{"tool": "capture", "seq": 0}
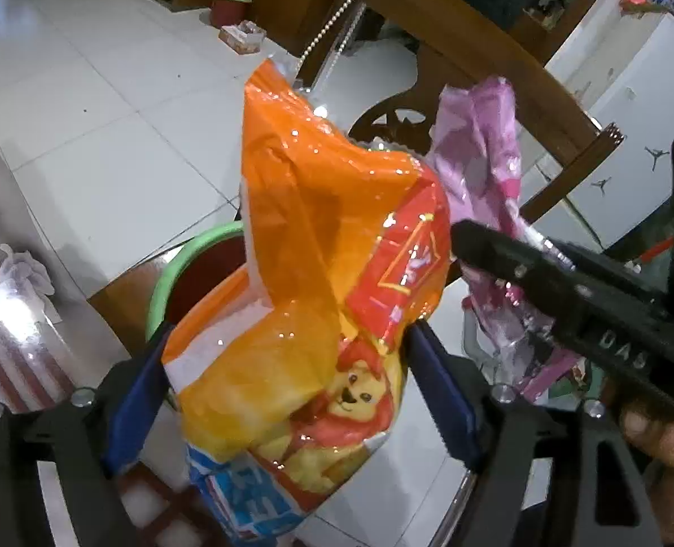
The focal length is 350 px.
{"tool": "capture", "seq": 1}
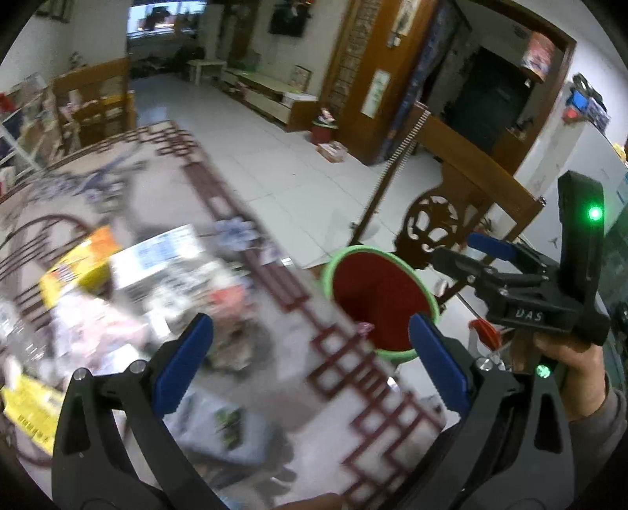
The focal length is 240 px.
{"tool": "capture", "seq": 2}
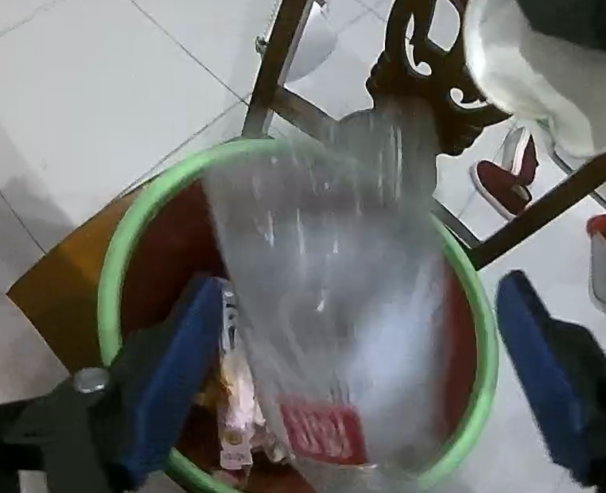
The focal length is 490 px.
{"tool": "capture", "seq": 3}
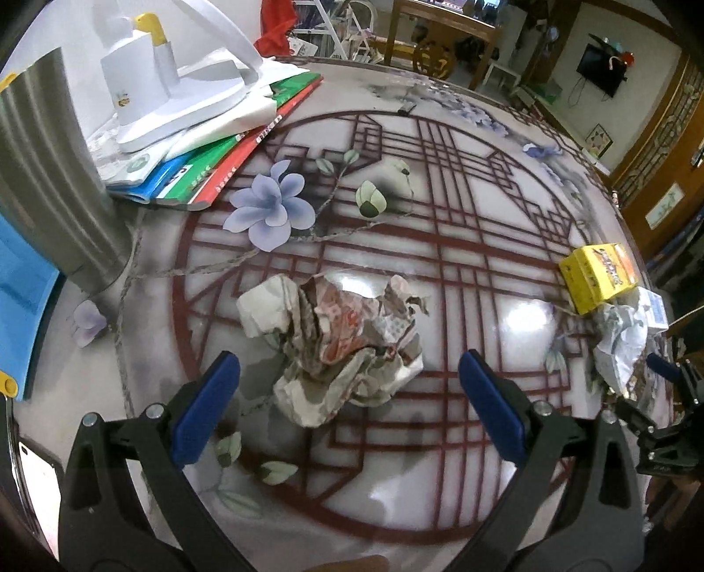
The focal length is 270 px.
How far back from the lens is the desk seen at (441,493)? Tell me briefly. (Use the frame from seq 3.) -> I'd say 114 mm.
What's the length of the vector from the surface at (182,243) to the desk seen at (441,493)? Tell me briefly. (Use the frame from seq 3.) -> Somewhere around 240 mm.
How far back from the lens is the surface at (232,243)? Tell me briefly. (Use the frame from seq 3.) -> 178 mm.
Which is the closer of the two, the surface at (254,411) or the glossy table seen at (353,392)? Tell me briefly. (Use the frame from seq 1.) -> The surface at (254,411), I think.
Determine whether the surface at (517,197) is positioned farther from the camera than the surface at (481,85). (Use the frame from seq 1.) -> No.
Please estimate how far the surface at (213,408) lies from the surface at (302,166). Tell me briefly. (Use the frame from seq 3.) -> roughly 206 mm
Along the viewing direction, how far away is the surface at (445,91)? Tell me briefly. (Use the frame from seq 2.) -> Estimated at 457 mm.
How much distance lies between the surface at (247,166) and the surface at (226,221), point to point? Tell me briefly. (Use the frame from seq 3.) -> 66 mm or so.
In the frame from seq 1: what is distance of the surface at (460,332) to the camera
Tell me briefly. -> Roughly 1236 mm from the viewpoint.
